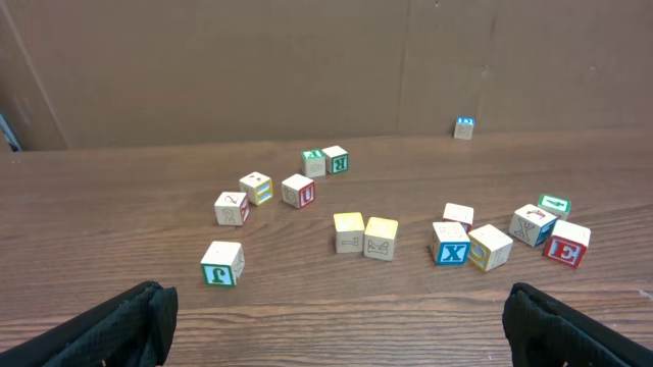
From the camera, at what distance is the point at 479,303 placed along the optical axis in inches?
11.47

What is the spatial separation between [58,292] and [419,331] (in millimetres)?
337

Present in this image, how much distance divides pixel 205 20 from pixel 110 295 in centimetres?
42.6

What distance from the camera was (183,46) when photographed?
548 mm

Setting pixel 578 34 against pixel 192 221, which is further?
pixel 578 34

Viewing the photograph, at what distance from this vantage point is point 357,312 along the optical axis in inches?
11.30

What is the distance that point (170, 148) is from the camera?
60.3cm

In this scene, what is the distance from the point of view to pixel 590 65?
57.3 cm

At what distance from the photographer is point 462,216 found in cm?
35.6

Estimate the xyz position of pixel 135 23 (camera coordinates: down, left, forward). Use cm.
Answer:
(-25.9, 31.0, 52.9)

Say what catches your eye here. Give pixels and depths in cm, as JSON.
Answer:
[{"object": "yellow cubes", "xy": [381, 239], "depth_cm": 33.0}, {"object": "brown cardboard wall", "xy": [305, 61], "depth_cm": 56.0}]

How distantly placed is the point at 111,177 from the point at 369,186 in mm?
396

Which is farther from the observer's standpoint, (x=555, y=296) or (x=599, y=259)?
(x=599, y=259)

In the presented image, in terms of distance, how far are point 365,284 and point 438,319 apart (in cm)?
7.0

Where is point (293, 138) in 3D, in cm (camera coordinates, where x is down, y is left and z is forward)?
(-8.8, 6.5, 63.3)

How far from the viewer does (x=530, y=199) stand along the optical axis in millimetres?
431

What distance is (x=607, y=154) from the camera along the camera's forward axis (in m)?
0.538

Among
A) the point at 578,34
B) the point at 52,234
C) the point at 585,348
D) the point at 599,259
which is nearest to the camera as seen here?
the point at 585,348
